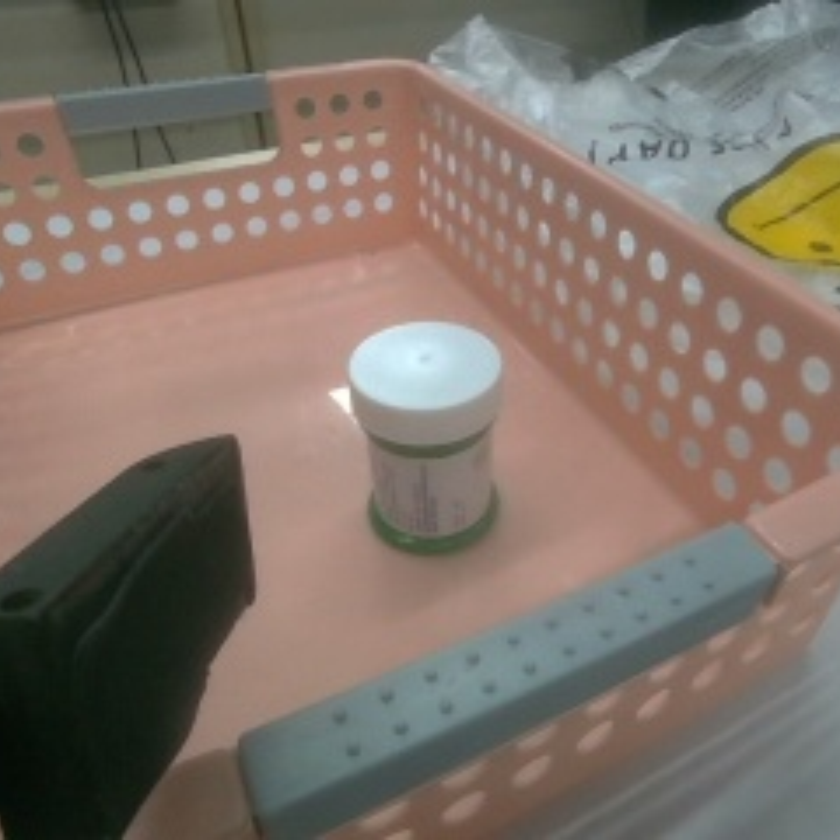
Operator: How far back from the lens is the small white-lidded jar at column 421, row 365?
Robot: The small white-lidded jar at column 421, row 365 sits 20.0 cm from the camera.
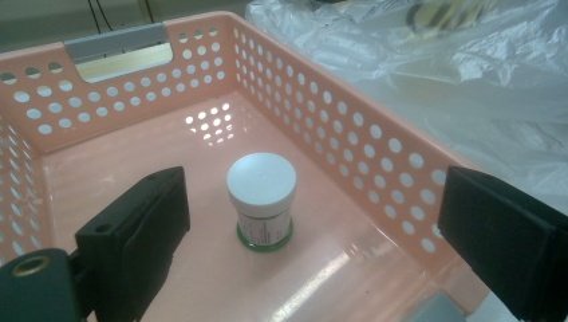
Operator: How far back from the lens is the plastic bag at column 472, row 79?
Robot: The plastic bag at column 472, row 79 sits 34.7 cm from the camera.
